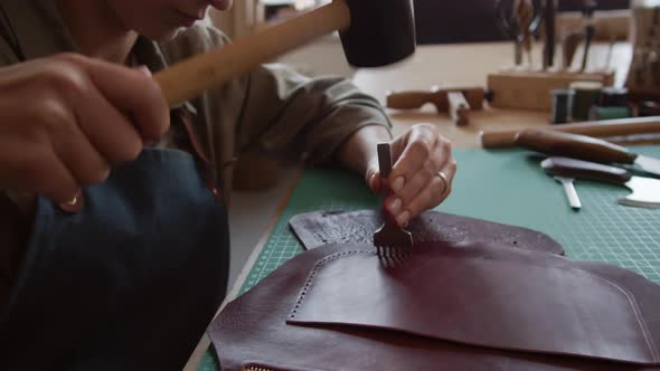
From this photo, how wide is the wooden tool handle near 573,145?
Answer: About 25 mm, judging by the image.
how wide would u say the small metal tool near 389,228 is
Answer: I'd put it at 21 mm.
Bigger in real life: the wooden tool handle near 573,145 or the spool of thread near 609,113?
Answer: Larger one: the wooden tool handle.
Find which of the spool of thread near 609,113 and the small metal tool near 389,228 lies farther from the camera.
Answer: That would be the spool of thread.
Estimate the physical length of the small metal tool near 389,228 from the picture.
Answer: Around 100 mm, longest side.
What's the range from the camera to the dark brown leather piece near 418,228?
Answer: 693 mm, roughly.
Let me know the length of the dark brown leather piece near 418,228.
Answer: around 254 mm
